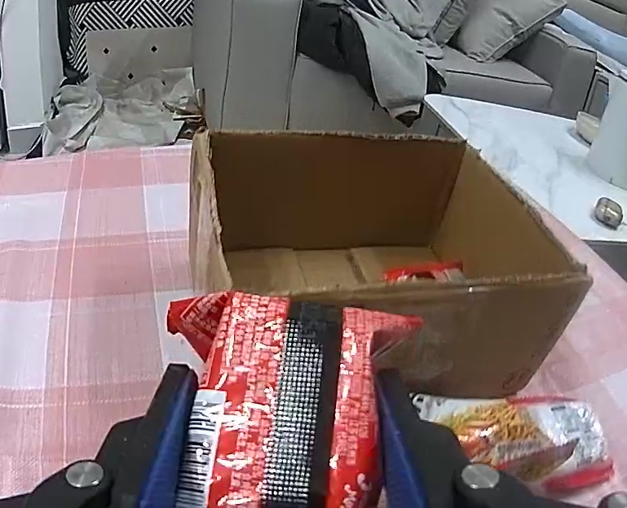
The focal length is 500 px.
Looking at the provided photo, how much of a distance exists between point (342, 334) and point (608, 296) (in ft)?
1.685

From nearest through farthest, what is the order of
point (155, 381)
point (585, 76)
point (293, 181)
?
point (155, 381)
point (293, 181)
point (585, 76)

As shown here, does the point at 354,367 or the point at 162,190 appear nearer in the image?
the point at 354,367

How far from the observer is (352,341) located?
125 millimetres

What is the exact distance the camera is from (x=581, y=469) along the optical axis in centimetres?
30.4

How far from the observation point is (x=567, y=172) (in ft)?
3.882

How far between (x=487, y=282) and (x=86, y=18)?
100.42 inches

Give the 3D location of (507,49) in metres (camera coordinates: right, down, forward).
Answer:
(0.937, -0.971, 2.123)

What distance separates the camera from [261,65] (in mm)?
1703

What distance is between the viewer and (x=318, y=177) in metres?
0.442

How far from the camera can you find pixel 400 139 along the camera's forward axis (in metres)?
0.430

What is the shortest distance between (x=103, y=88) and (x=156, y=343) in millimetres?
2311

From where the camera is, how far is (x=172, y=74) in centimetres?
243.9

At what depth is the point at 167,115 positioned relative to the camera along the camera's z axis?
2149 millimetres

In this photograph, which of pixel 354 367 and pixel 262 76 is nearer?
pixel 354 367

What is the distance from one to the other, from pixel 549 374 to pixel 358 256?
0.705ft

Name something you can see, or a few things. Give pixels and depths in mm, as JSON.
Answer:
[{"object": "red snack pack", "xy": [289, 432], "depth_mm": 103}, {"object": "loose snacks", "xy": [525, 440], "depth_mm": 259}]

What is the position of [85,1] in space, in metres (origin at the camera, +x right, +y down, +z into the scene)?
(-1.130, -1.275, 2.091)
